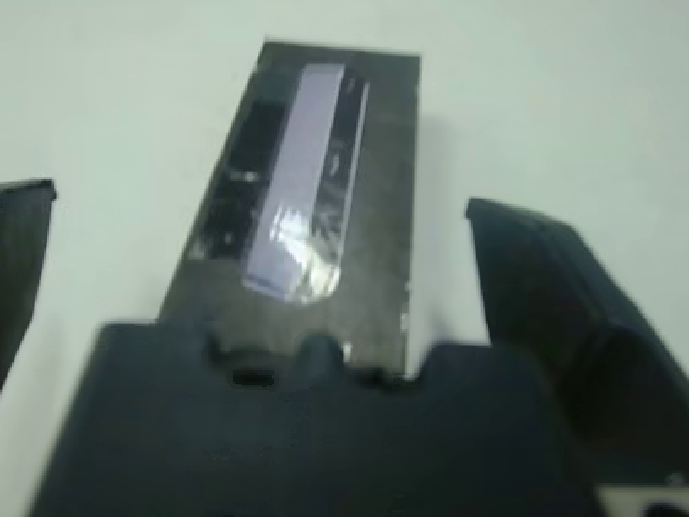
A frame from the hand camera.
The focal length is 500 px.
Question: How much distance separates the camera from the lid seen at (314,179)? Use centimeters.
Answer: 13.5cm

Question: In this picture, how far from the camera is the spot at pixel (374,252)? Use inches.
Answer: 4.8in

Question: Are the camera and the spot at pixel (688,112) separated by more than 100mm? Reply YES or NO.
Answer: YES

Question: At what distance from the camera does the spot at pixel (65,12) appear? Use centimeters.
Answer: 21.8cm

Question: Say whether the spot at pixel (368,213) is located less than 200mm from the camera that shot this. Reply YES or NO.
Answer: YES

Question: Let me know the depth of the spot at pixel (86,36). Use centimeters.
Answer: 20.9cm

